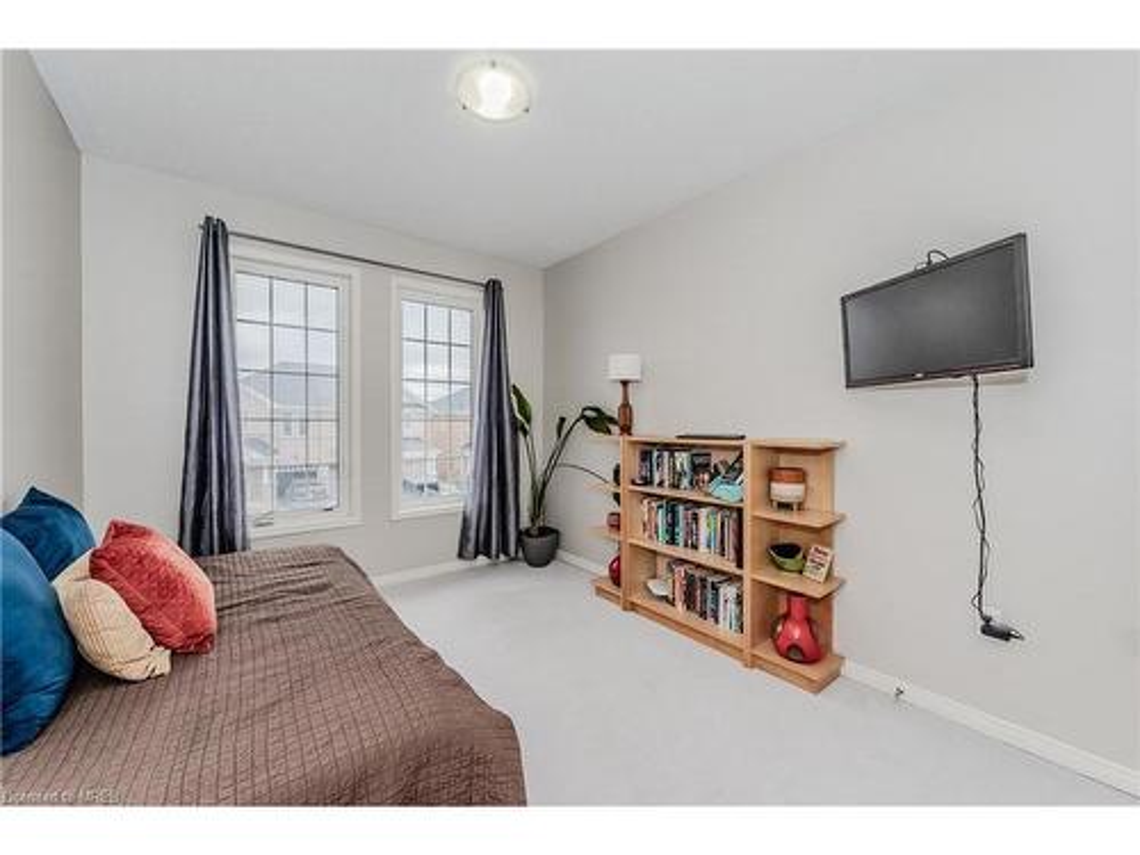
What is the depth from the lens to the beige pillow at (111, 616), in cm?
111.4
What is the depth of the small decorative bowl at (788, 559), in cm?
218.3
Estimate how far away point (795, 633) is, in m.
2.080
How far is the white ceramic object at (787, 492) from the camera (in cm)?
214.3
